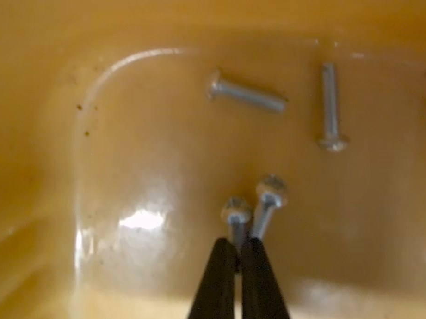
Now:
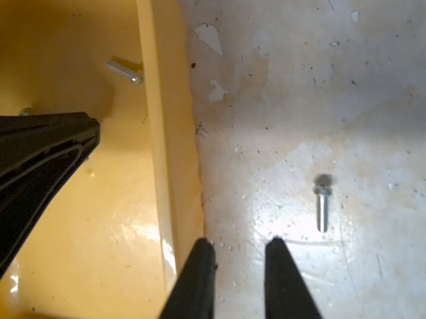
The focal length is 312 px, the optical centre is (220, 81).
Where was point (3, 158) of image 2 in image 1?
moved
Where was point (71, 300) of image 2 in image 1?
out of view
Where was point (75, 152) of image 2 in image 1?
moved
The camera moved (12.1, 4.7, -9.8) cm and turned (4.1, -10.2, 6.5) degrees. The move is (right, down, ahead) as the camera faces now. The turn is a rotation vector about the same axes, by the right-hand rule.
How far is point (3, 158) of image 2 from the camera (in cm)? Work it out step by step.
Same point in image 1: it moved, so can't triangulate
Depth ≈ 11.5 cm
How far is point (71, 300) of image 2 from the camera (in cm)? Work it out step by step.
Same point in image 1: out of view, so can't triangulate
Depth ≈ 19.8 cm
